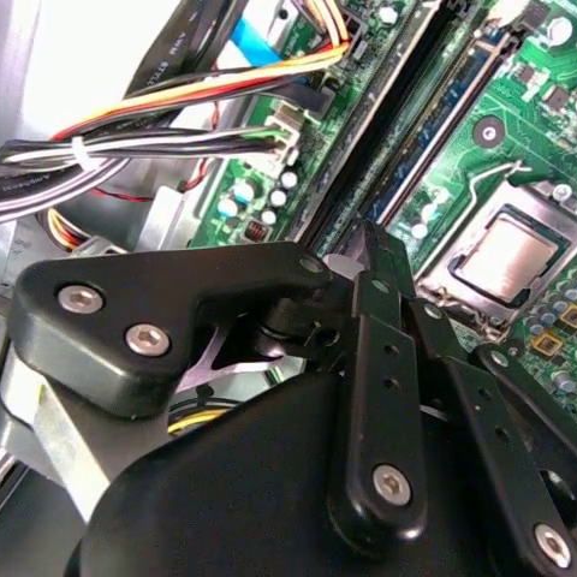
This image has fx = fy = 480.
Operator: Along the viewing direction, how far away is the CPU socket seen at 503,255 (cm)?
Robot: 19.7 centimetres
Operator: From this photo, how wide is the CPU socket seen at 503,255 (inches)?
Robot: 2.4 inches
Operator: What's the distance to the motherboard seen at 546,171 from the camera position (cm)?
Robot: 18.5 centimetres
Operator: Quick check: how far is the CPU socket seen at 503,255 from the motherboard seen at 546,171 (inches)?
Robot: 1.4 inches
